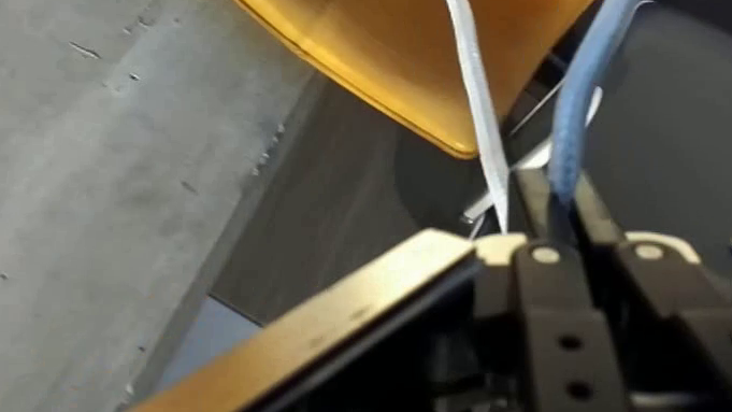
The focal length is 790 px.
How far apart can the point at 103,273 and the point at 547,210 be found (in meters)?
0.51

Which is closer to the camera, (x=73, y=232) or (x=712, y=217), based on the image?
(x=73, y=232)

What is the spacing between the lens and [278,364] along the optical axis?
101 mm

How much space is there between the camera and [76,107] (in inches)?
24.67

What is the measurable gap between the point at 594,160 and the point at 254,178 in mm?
840

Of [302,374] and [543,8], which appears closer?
[302,374]

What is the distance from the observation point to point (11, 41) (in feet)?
2.02

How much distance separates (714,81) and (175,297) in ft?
2.96

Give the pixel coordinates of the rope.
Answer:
[461, 18]

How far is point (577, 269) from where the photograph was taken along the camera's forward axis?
0.401 feet

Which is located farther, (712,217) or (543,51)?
(712,217)

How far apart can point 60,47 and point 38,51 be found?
0.02m

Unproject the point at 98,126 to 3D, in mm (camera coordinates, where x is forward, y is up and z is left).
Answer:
(630, 63, 209)

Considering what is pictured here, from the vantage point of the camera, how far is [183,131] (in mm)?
666

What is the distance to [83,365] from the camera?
57.1 centimetres

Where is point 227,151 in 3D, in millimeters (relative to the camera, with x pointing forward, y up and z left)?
(682, 48, 118)

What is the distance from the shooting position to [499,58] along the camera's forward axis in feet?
2.26

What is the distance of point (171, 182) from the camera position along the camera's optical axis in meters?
0.65
